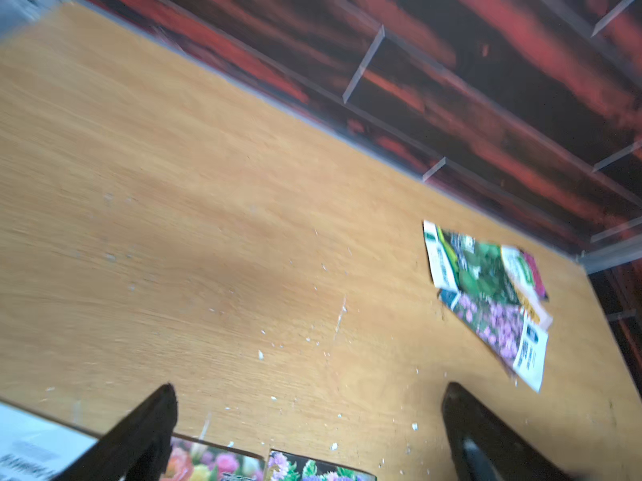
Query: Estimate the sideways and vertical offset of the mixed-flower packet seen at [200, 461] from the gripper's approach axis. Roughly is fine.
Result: The gripper should go 8 cm to the left and 15 cm down.
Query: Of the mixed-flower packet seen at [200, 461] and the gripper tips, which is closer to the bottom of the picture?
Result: The mixed-flower packet seen at [200, 461] is nearer the bottom of the picture than the gripper tips.
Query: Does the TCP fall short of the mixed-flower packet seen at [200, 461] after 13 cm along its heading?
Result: Nope
